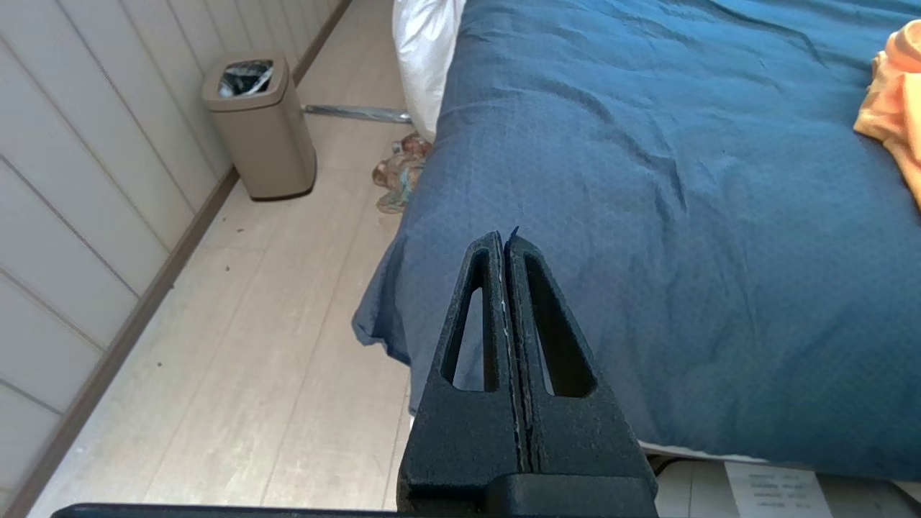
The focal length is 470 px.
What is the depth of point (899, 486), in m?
0.55
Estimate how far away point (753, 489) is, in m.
0.56
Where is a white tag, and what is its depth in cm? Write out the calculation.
Pixel: (775, 491)
Edges: (732, 490), (821, 490)
Size in pixels = 821 - 732 = 89 px
Physical size ≈ 10.5 cm
Depth = focal length · physical size / size in pixels = 470 · 10.5 / 89 = 55.4 cm
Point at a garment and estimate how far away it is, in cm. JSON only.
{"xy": [887, 123], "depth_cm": 39.5}
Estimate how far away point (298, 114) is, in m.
1.20
